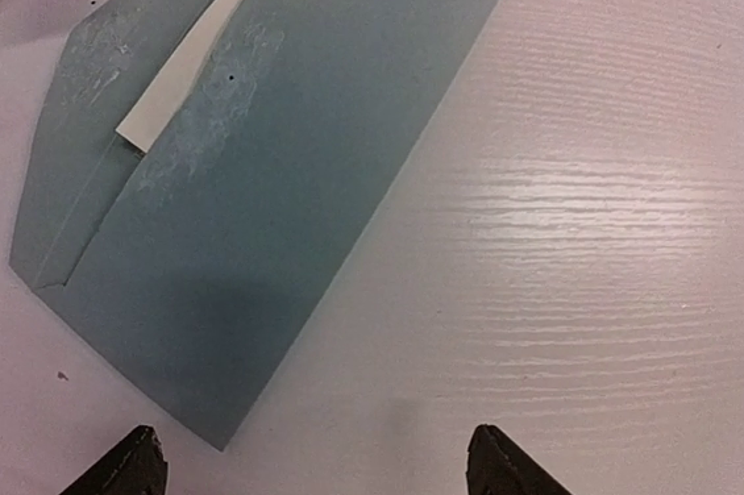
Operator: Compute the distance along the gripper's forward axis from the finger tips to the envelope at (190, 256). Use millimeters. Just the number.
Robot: 80
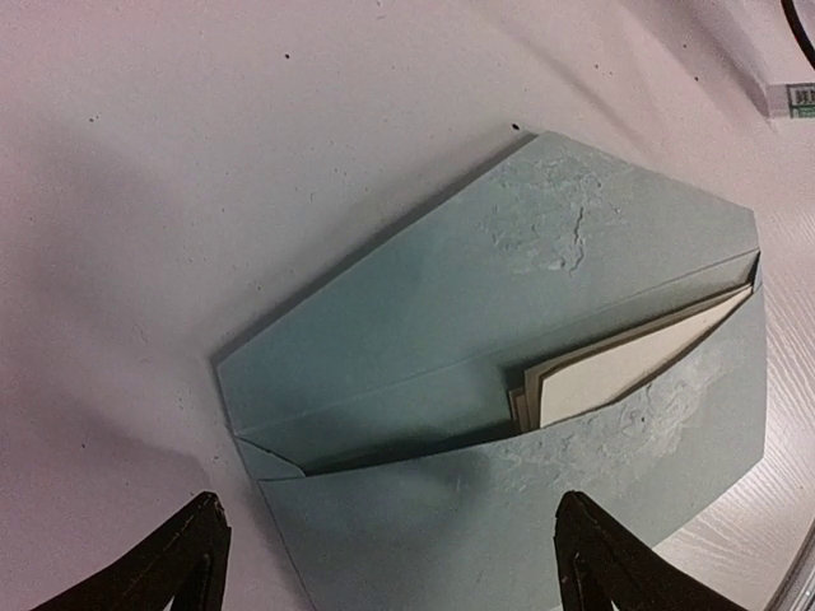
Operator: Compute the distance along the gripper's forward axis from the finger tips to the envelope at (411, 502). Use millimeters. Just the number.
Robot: 20
